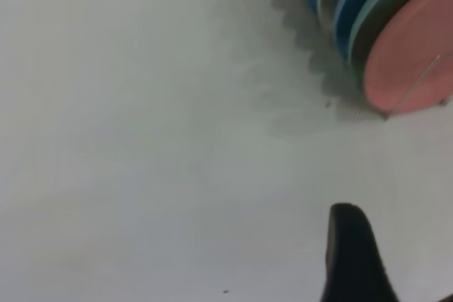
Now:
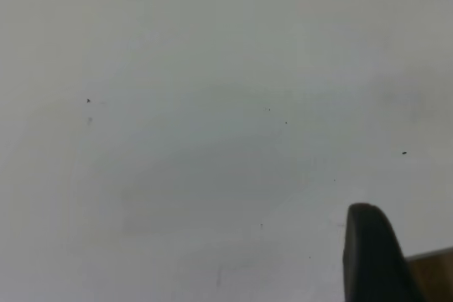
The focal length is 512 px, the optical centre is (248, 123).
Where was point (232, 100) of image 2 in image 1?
[59, 270]
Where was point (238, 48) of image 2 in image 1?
[67, 205]
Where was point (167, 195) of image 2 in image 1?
out of view
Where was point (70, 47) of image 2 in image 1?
out of view
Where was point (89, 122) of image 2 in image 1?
out of view
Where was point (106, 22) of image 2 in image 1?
out of view
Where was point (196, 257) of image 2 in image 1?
out of view
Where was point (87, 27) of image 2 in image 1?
out of view
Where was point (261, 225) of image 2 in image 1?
out of view
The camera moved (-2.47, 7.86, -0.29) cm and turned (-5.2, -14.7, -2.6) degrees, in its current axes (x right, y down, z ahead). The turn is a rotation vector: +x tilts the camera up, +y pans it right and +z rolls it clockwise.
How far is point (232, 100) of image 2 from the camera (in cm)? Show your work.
In image 1: (59, 270)
Lens distortion: small
Corrected for the turn = (59, 270) rotated by (5.2, 14.7, 2.6) degrees = (196, 209)
Disparity in y = 209 − 100 = 109 px
Pixels from centre = 209 − 123 = 86 px
Depth = (focal length × move down − pixels from centre × move ahead) / disparity = (512 × 7.86 − 86 × (-0.29)) / 109 = (4024.32 − (-24.94)) / 109 = 4049.26 / 109 = 37.1 cm
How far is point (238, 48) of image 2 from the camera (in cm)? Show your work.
In image 1: (67, 205)
Lens distortion: small
Corrected for the turn = (67, 205) rotated by (5.2, 14.7, 2.6) degrees = (204, 150)
Disparity in y = 150 − 48 = 102 px
Pixels from centre = 150 − 123 = 27 px
Depth = (focal length × move down − pixels from centre × move ahead) / disparity = (512 × 7.86 − 27 × (-0.29)) / 102 = (4024.32 − (-7.83)) / 102 = 4032.15 / 102 = 39.5 cm
